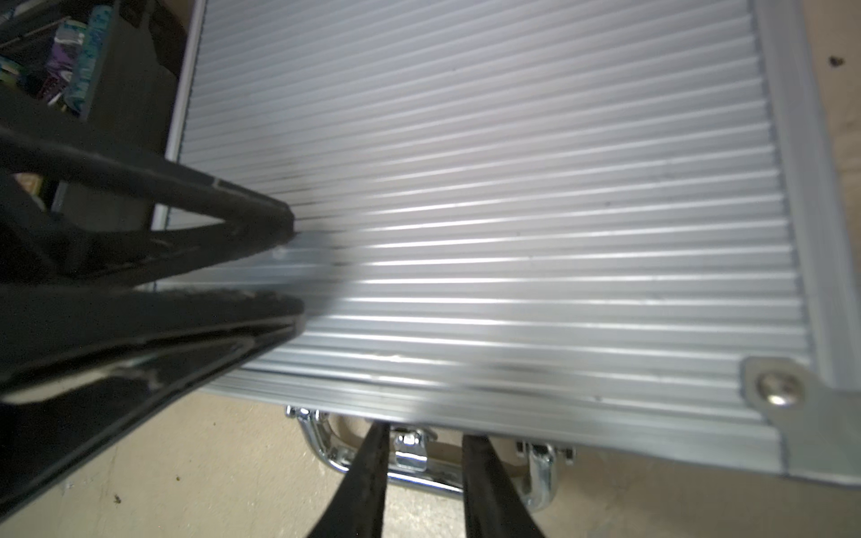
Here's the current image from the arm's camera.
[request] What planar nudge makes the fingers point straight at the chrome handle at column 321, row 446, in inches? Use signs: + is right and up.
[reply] -2.1, -2.3
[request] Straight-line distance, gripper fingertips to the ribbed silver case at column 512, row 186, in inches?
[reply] 3.0
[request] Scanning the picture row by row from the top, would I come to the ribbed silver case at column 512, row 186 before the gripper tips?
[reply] yes
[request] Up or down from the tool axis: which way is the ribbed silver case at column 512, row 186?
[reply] up
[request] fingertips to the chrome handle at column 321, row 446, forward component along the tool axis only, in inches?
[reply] 1.4
